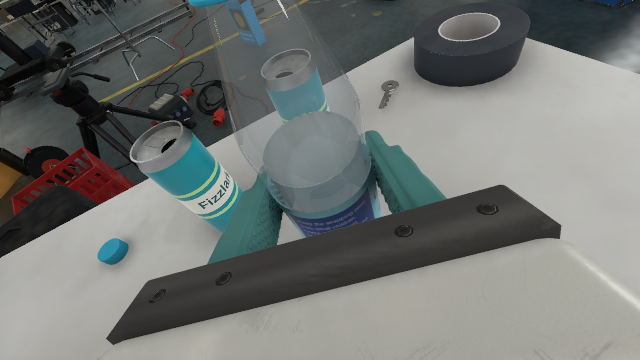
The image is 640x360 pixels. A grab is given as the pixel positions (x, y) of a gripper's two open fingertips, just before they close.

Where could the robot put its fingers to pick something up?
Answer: [[101, 272], [130, 235]]

